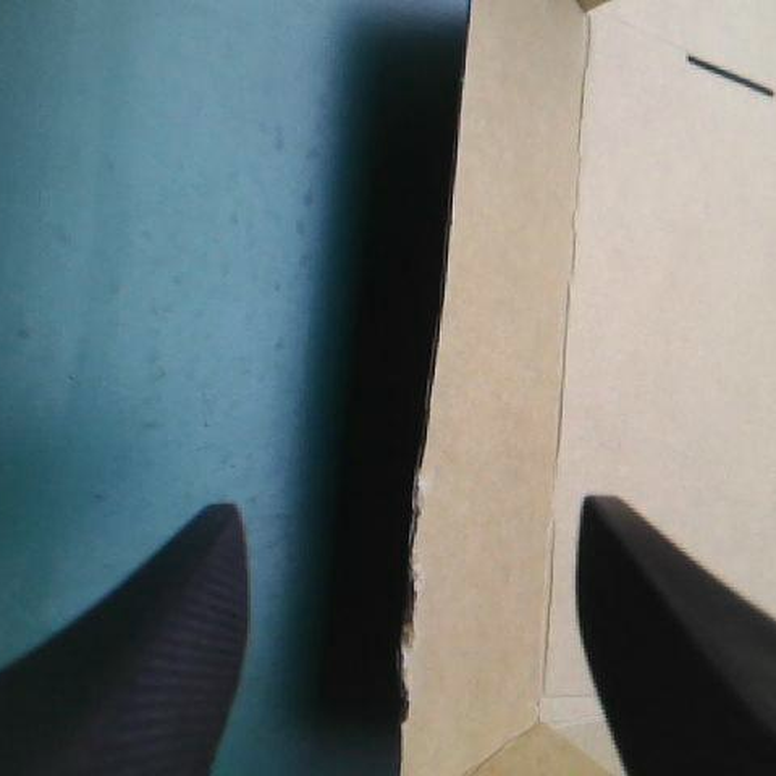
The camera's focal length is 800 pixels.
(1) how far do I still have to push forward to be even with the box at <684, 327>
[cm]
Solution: 22.0 cm
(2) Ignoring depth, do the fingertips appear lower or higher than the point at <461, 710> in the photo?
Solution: higher
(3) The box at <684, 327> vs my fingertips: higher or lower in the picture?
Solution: higher
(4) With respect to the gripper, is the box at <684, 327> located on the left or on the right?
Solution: right
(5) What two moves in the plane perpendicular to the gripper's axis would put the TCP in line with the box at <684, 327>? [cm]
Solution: 11.8 cm right / 4.1 cm down
